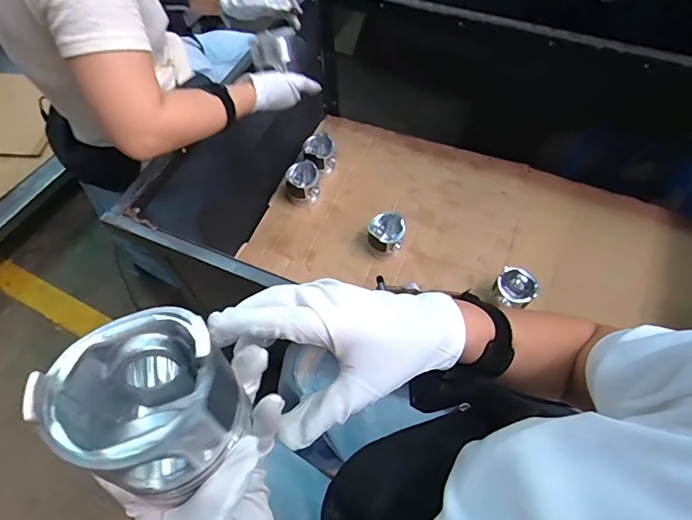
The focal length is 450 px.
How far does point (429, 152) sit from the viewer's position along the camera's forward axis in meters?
1.174

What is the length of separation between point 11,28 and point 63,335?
930 millimetres

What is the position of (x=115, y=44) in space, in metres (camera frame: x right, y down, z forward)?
(-0.280, -0.261, 0.547)

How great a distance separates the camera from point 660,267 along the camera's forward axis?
1.040m

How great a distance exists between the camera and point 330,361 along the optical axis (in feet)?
0.972

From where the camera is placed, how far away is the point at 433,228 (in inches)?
42.51

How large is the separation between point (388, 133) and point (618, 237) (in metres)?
0.619

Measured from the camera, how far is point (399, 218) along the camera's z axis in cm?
100.2

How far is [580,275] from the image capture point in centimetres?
107.5

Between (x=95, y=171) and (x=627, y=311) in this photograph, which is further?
(x=627, y=311)

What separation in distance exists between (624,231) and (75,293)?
1.501 metres

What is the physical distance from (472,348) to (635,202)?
3.062 ft

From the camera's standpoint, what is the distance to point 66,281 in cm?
135.3

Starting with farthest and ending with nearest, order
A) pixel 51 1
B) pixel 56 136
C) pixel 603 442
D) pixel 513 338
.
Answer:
pixel 56 136
pixel 51 1
pixel 513 338
pixel 603 442

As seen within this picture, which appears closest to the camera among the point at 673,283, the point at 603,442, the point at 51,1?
the point at 603,442

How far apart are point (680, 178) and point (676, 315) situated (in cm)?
32.2

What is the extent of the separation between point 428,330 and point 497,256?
756 millimetres

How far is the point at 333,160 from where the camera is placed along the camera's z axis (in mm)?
1131

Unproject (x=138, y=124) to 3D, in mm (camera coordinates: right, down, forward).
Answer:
(-271, -177, 588)

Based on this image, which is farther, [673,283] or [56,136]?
[673,283]

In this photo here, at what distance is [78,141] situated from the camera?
84.4cm

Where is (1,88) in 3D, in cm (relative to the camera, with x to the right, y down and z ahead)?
(-107.6, -53.4, 140.8)

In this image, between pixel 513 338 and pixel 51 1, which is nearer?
pixel 513 338
